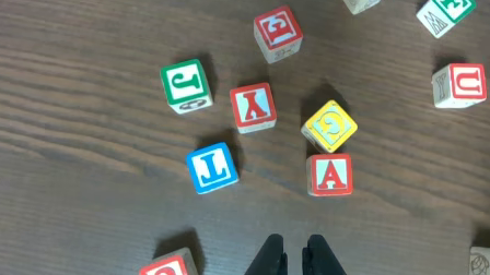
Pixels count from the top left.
Looking at this image, is the blue-lettered wooden cube at (x=210, y=162) narrow enough for a gripper whose fingers open to 1.4cm? -> no
Is the yellow cube at (x=329, y=127) too wide to grasp if the fingers open to 8cm? -> no
Imagine someone sliding the yellow cube at (x=329, y=127) over to the blue-lettered wooden cube at (x=210, y=162). Right or left, in the image? -> left
